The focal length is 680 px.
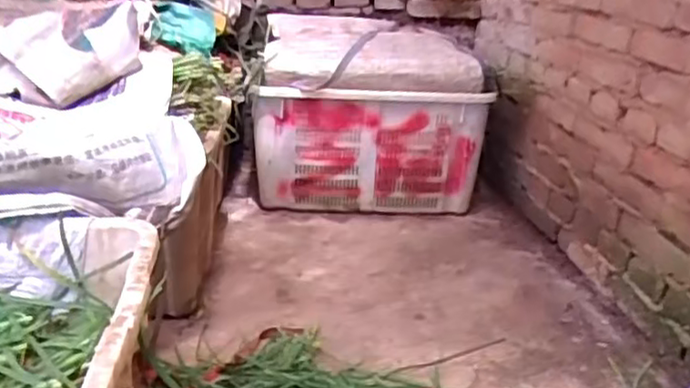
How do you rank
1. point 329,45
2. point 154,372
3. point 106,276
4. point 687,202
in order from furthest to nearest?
point 329,45, point 687,202, point 106,276, point 154,372

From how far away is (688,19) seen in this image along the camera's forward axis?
117.7cm

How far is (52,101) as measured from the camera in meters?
1.227

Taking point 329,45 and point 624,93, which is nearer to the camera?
point 624,93

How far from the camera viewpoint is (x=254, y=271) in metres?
1.472

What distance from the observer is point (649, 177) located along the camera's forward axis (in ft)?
4.044

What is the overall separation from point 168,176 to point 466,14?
1198mm

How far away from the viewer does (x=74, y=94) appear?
122.8 cm

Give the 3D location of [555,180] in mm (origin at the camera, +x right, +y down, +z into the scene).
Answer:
(487, -31, 1567)

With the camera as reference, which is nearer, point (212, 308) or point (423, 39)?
point (212, 308)

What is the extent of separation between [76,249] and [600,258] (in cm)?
100.9

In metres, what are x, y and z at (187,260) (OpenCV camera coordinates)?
(-0.297, 0.125, 1.276)

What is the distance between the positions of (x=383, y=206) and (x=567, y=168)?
1.456 feet

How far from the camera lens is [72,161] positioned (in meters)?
0.918

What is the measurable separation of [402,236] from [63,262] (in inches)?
35.31

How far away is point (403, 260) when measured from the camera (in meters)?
1.559

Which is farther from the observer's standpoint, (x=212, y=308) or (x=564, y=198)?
(x=564, y=198)

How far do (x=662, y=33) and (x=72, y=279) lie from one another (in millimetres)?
1093

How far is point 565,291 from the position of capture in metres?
1.442

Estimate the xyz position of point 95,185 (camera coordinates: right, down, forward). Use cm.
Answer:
(-35.2, -1.2, 94.7)

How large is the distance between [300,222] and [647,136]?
0.808m

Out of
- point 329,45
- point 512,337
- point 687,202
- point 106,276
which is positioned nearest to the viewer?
point 106,276

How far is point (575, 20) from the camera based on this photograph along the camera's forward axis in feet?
4.889
